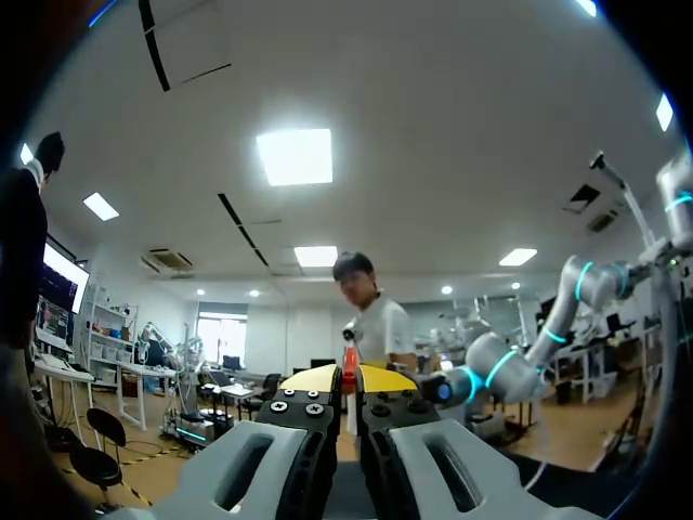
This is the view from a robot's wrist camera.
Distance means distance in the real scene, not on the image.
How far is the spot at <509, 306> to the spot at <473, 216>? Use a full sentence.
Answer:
The vector from the spot at <509, 306> to the spot at <473, 216> has a length of 4.01 m.
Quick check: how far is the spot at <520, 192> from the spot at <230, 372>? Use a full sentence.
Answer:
The spot at <520, 192> and the spot at <230, 372> are 6.31 m apart.
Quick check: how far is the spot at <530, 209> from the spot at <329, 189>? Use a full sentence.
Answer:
The Euclidean distance from the spot at <530, 209> to the spot at <329, 189> measures 2.61 m.
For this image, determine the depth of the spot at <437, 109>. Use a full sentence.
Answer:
The camera depth at the spot at <437, 109> is 1.31 m.
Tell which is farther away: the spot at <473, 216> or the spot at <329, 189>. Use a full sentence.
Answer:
Out of the spot at <473, 216> and the spot at <329, 189>, the one further from the camera is the spot at <473, 216>.
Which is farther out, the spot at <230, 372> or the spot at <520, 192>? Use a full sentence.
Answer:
Of the two, the spot at <230, 372> and the spot at <520, 192>, the farther is the spot at <230, 372>.
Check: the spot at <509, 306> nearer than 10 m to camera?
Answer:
yes
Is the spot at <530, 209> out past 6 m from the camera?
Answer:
no
